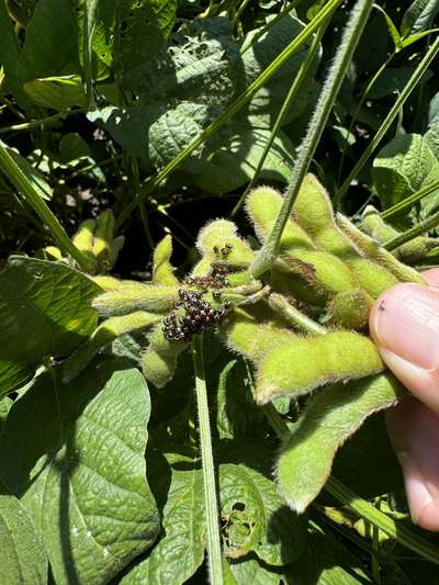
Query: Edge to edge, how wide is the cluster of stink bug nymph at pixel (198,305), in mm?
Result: roughly 10 mm
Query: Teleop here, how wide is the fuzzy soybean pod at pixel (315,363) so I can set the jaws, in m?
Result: It's about 0.009 m across.
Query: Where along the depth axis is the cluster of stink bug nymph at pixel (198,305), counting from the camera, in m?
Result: I'd say 0.194 m.
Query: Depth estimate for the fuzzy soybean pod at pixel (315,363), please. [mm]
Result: Maybe 176 mm.
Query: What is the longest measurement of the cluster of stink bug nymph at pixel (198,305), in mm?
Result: Approximately 22 mm.
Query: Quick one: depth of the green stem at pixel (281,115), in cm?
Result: Its depth is about 23.3 cm.
